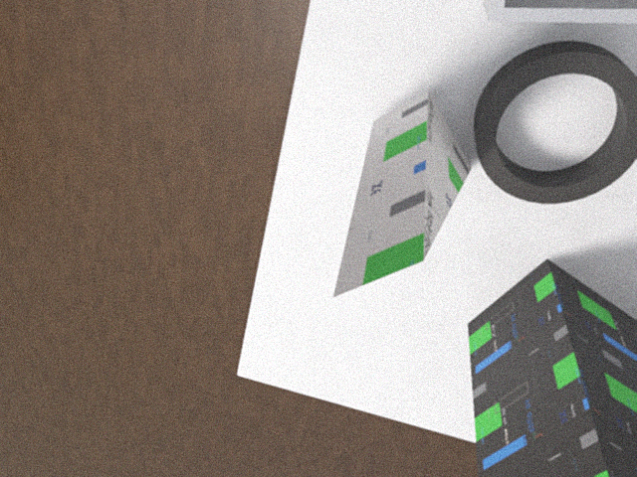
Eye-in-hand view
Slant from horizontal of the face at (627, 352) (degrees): 90
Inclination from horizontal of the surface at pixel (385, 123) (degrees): 90
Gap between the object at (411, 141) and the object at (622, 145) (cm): 1.0
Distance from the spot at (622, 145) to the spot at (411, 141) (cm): 13.8
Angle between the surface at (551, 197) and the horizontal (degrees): 0
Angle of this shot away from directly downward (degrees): 36
